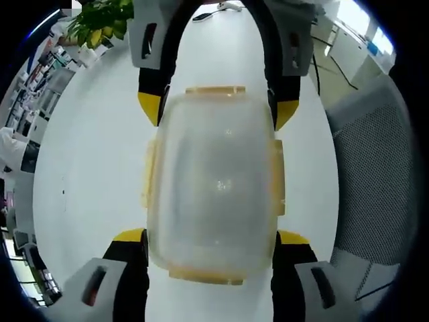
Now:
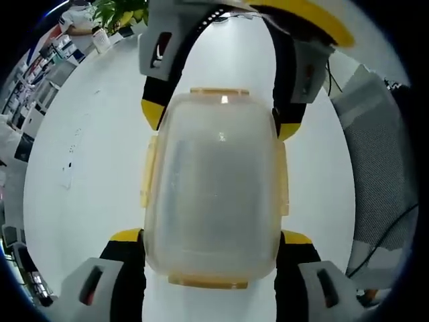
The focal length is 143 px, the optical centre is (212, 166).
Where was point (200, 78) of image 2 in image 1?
hidden
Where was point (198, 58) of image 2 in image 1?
hidden
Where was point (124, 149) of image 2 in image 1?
[95, 187]
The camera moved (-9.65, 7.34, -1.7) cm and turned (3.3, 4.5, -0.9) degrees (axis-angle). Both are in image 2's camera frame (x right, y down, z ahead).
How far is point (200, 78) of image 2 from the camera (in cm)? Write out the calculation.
Match in image 1: hidden, so can't triangulate
Depth: about 23.6 cm
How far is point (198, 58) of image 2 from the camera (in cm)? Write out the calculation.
Match in image 1: hidden, so can't triangulate
Depth: about 26.1 cm
